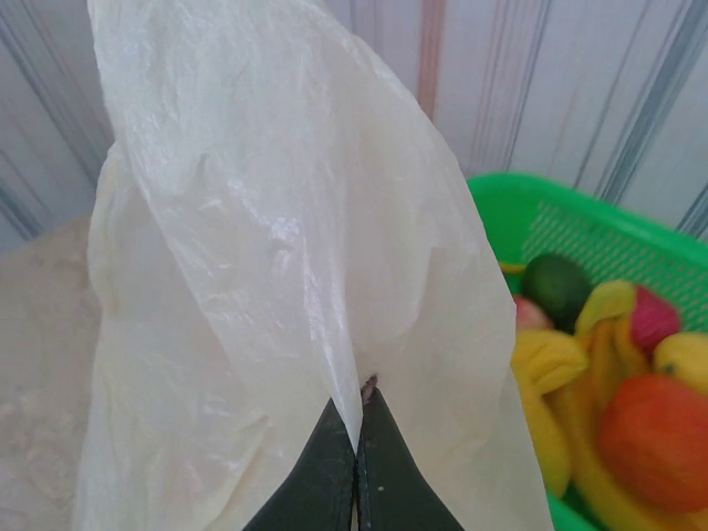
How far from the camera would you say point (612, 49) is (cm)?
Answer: Looks like 41 cm.
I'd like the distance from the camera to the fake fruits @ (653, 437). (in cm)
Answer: 25 cm.
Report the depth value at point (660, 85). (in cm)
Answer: Looks like 40 cm.
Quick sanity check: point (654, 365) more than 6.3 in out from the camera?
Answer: yep
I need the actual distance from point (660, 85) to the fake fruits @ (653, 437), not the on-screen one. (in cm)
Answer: I get 32 cm.
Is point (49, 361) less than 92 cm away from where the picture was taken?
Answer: yep
